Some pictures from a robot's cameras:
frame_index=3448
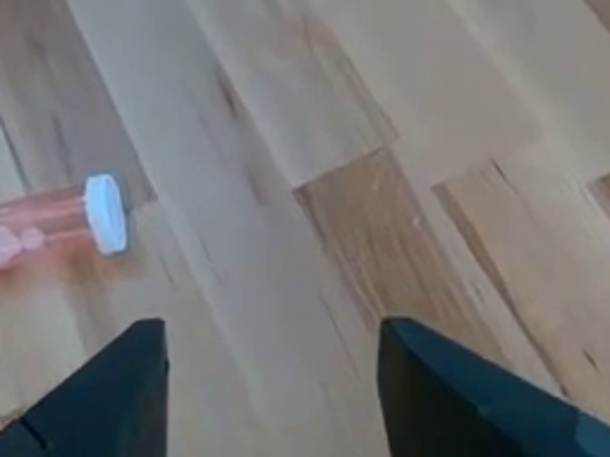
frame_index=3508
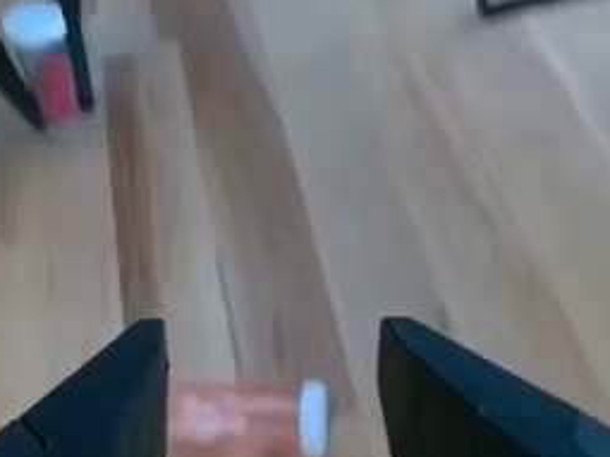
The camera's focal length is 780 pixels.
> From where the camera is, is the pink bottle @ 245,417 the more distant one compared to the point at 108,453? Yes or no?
Yes.
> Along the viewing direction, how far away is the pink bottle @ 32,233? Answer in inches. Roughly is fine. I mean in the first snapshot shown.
11 in.
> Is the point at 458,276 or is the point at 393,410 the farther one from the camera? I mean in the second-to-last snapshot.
The point at 458,276.
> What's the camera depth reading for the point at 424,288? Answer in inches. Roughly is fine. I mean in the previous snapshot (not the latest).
11 in.
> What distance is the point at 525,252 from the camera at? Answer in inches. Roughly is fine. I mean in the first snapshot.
11 in.
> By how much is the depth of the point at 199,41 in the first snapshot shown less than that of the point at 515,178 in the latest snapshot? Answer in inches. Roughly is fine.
2 in.
